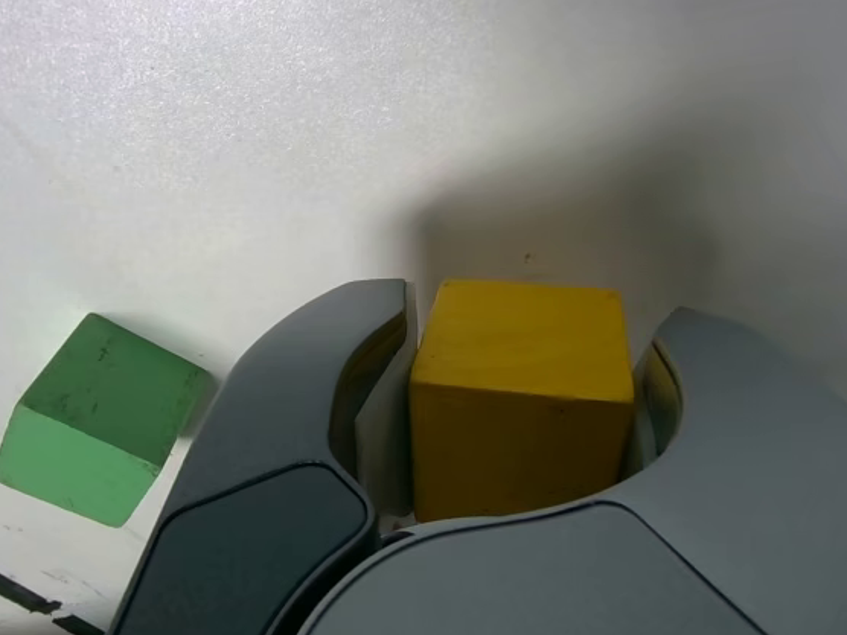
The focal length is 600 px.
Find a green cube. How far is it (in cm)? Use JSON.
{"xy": [92, 433], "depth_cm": 15.7}
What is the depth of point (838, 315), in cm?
16.2
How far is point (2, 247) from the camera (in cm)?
16.5
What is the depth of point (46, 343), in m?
0.187
